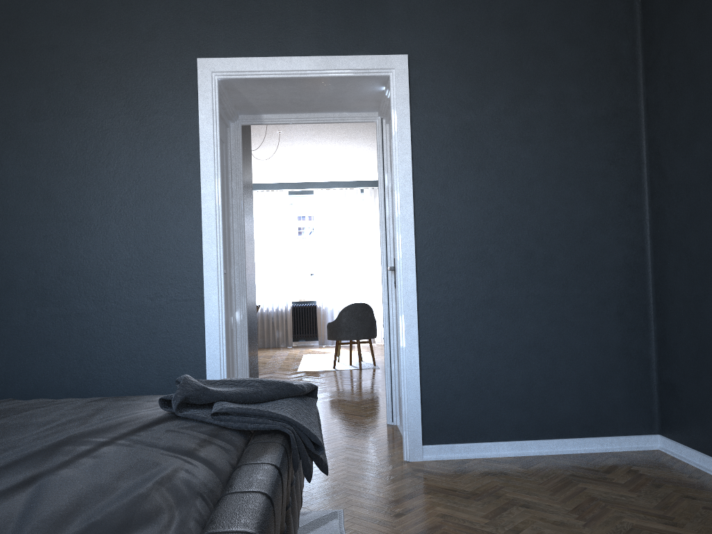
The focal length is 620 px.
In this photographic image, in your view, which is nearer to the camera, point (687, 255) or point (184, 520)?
point (184, 520)

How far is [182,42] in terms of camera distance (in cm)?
344

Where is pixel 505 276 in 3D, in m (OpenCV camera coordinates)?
(0.85, 0.00, 3.50)

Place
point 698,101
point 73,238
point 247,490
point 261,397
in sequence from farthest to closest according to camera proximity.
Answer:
point 73,238 → point 698,101 → point 261,397 → point 247,490

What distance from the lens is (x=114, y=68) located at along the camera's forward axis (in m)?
3.42

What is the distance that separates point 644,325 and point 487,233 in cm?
105

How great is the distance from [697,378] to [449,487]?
1.39m

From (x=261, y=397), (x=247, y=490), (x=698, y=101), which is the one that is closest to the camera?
(x=247, y=490)

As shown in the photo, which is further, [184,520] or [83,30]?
[83,30]

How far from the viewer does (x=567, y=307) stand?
11.5 ft

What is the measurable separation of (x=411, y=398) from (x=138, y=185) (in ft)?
6.30

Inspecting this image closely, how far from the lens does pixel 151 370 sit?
339 cm

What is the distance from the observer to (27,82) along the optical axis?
3401mm

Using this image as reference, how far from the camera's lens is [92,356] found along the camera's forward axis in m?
3.38

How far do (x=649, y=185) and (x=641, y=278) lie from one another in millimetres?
535

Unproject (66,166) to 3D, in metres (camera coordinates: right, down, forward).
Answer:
(-1.60, -0.61, 3.40)

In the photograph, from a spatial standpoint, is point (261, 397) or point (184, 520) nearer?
point (184, 520)

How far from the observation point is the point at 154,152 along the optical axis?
342cm

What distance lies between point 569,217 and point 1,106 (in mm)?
3224

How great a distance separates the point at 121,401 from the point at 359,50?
2363mm

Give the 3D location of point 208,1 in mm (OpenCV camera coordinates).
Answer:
(-829, -1547, 3457)

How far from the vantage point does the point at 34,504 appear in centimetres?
109

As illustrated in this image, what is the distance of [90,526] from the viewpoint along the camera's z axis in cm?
101
